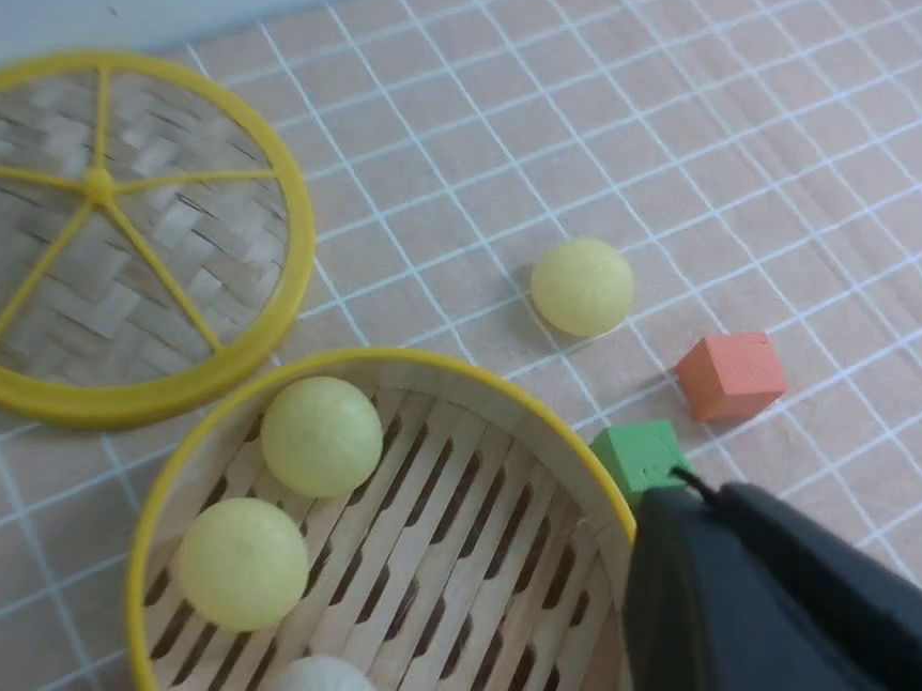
Operator: Which would be easier to squeeze onto a nearly full shelf, the steamer basket at (98, 229) or the melon ball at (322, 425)?
Robot: The melon ball
Operator: Should the camera swing left or right to carry the steamer basket at (98, 229) away from the centre of the view?
Robot: Right
Operator: Someone directly behind the camera, looking where it looks, wants to face the steamer basket at (98, 229). Should they turn left or right?
Robot: Left
Operator: If someone wrote a minus sign in front of their answer for the length of the melon ball minus the length of the steamer basket at (98, 229), did they err?
Robot: No
Operator: Pushing the melon ball from its right side in the image, would it travel toward the edge or the middle of the photo?
Robot: The edge
